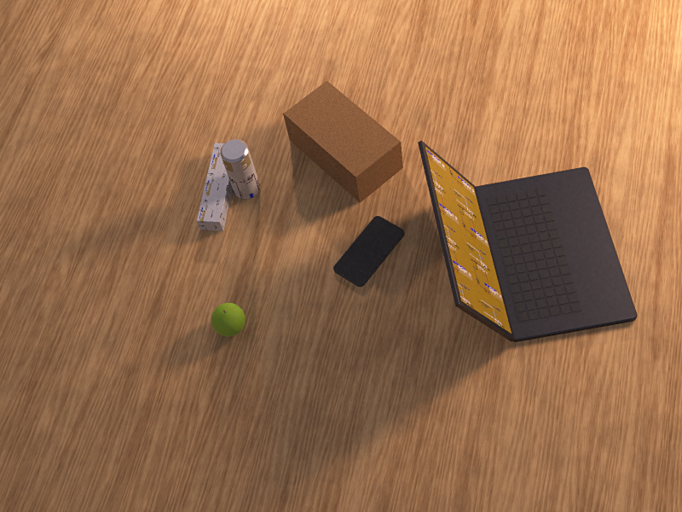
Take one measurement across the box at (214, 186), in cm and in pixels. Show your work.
Actual size ≈ 5.2 cm
Endpoints: (205, 185), (231, 190)
Apparent size = √((231 − 205)² + (190 − 185)²) = 26 px
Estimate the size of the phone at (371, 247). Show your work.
Actual size ≈ 14.1 cm
Endpoints: (346, 279), (391, 223)
Apparent size = √((391 − 346)² + (279 − 223)²) = 72 px
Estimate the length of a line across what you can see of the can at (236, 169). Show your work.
Actual size ≈ 5.1 cm
Endpoints: (227, 173), (253, 164)
Apparent size = √((253 − 227)² + (173 − 164)²) = 28 px
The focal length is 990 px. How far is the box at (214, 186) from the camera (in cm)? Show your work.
Distance = focal length × actual size / apparent size = 990 × 5.2 / 26 = 198.0 cm
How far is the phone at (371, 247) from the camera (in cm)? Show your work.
Distance = focal length × actual size / apparent size = 990 × 14.1 / 72 = 193.9 cm
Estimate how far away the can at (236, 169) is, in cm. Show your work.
Distance = focal length × actual size / apparent size = 990 × 5.1 / 28 = 180.3 cm
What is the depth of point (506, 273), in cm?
177.9
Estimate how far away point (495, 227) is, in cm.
182.9
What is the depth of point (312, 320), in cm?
178.8
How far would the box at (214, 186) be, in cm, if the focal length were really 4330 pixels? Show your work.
Distance = focal length × actual size / apparent size = 4330 × 5.2 / 26 = 866.0 cm
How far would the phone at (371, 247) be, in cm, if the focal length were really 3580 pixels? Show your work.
Distance = focal length × actual size / apparent size = 3580 × 14.1 / 72 = 701.1 cm
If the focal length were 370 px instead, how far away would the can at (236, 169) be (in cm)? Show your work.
Distance = focal length × actual size / apparent size = 370 × 5.1 / 28 = 67.4 cm
